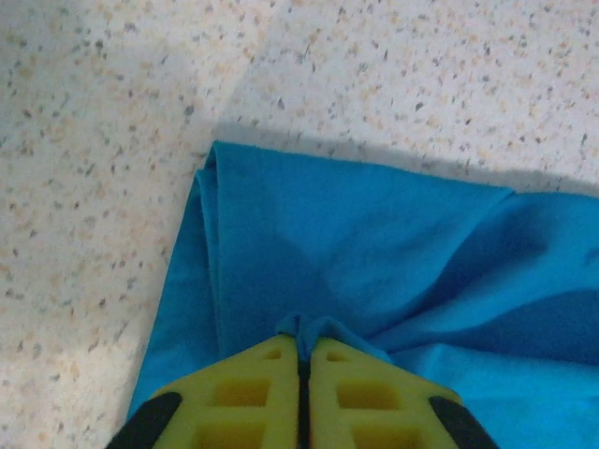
(1) gripper has to go left to reach the blue fabric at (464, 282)? Yes or no?
Solution: no
(2) How far forward, along the gripper's axis, is the blue fabric from the tips of the jaws? Tell me briefly.
Solution: Around 4.8 centimetres to go.
